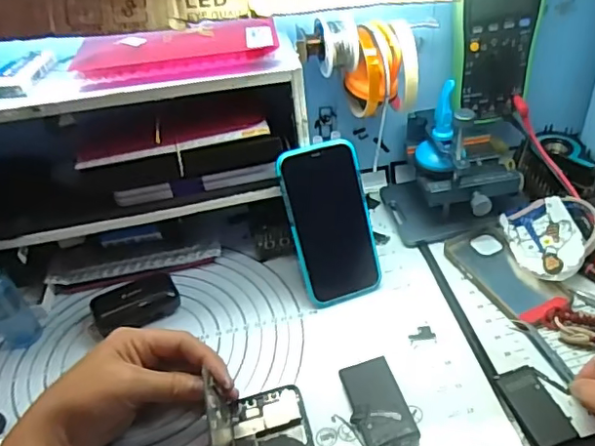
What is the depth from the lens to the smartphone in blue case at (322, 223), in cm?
52.4
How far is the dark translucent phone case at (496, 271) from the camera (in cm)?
56.3
